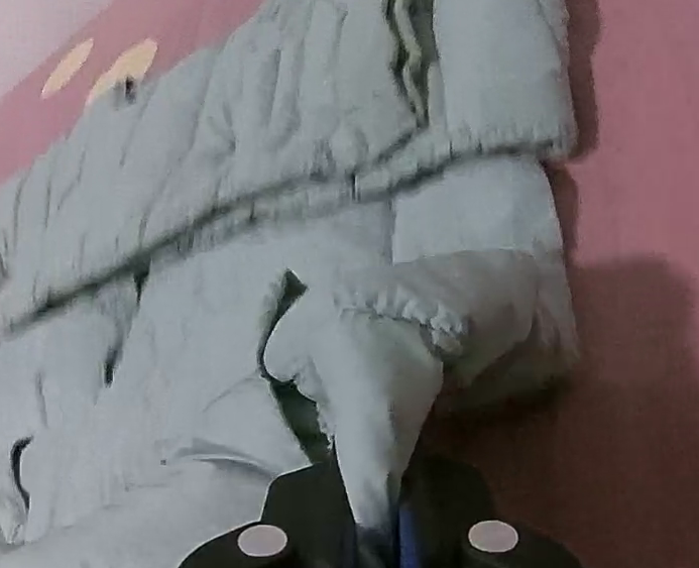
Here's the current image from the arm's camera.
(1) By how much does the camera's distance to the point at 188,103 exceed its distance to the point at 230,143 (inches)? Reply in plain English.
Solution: I'd say 2.3 inches.
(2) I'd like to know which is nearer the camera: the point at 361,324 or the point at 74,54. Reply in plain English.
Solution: That's the point at 361,324.
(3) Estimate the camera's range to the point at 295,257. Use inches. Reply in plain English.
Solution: Roughly 10.1 inches.
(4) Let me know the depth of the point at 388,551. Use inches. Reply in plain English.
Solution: Maybe 3.3 inches.
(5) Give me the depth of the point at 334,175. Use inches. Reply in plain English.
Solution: That's 10.6 inches.
